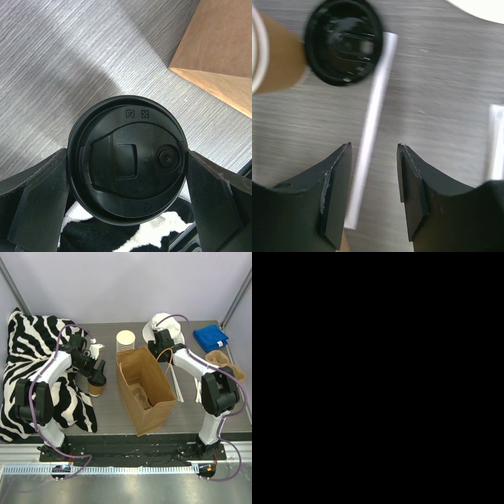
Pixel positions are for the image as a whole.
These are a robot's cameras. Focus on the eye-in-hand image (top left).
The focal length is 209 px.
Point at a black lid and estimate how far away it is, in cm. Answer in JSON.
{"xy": [127, 159], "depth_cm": 13.2}
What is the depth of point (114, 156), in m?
0.130
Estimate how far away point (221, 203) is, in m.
0.088
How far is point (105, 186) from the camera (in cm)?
12.8
